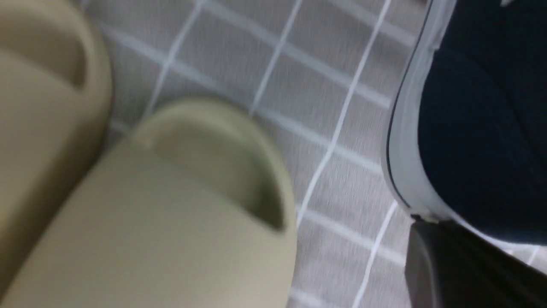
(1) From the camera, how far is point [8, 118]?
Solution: The distance from the camera to point [8, 118] is 0.142 metres.
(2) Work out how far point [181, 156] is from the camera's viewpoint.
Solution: The camera depth at point [181, 156] is 0.186 metres.
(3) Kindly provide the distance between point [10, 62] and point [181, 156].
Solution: The 3D distance between point [10, 62] and point [181, 156] comes to 0.076 metres.
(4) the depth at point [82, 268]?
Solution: From the viewpoint of this photo, point [82, 268] is 0.128 metres away.
